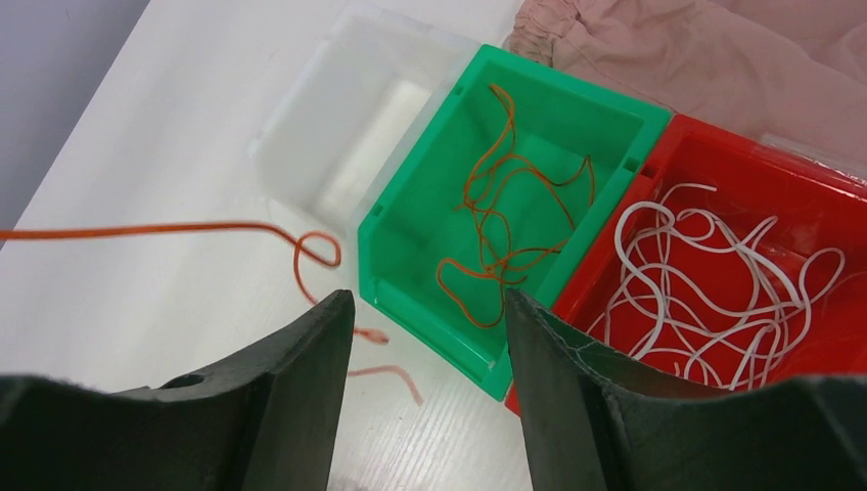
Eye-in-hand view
How far is it from the fingertips to the red tray at x=769, y=183 in inches? No need to be exact. Number only. 7
how far left-right is the glossy green bin at x=579, y=120 relative to the hand
In inches, please. No need to be exact. Number only. Positive means right. +4
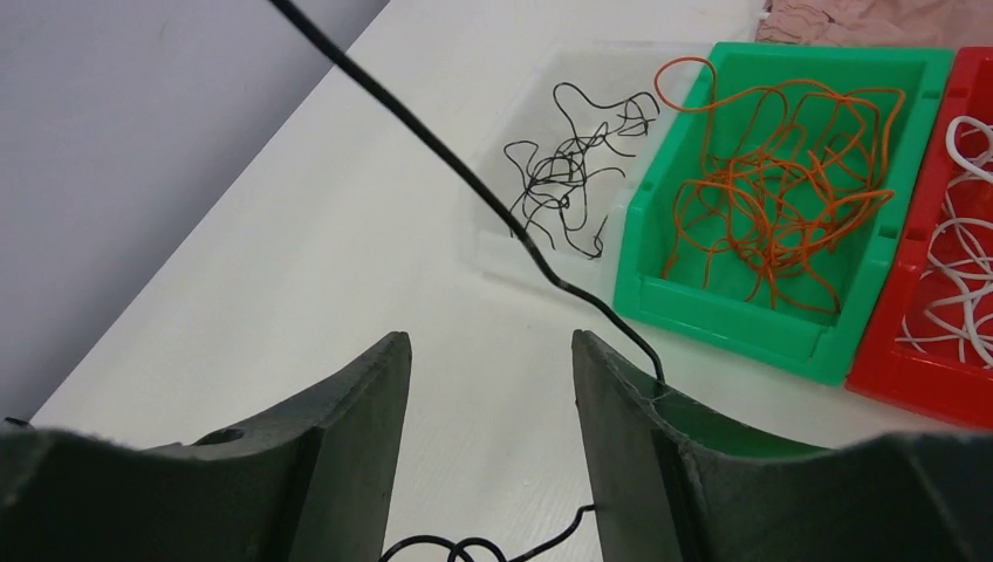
How far is it from the fingertips to the bright green tray at x=805, y=340 in inches? No need to be exact. Number only. 7
how far left-right is the red tray at x=936, y=385 relative to the hand
In inches, please. No need to be exact. Number only. Count right as positive. +8
